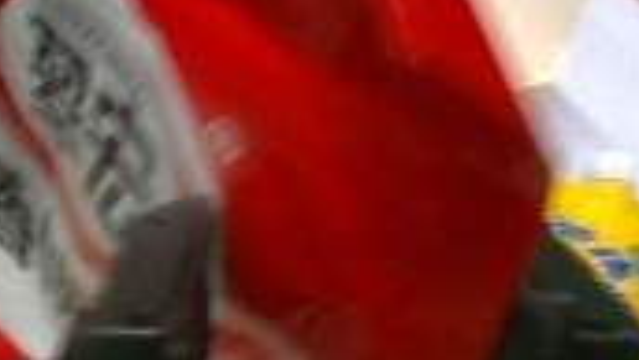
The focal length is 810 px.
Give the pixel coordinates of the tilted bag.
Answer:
(265, 157)

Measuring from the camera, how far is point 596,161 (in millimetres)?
433

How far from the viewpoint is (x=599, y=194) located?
412mm

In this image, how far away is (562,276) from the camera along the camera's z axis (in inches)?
3.25

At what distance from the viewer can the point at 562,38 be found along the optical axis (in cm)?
42.1

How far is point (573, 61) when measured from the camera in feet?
1.72

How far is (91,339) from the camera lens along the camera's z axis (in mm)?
71

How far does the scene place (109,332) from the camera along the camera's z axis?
0.07 metres

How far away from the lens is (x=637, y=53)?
1.782ft
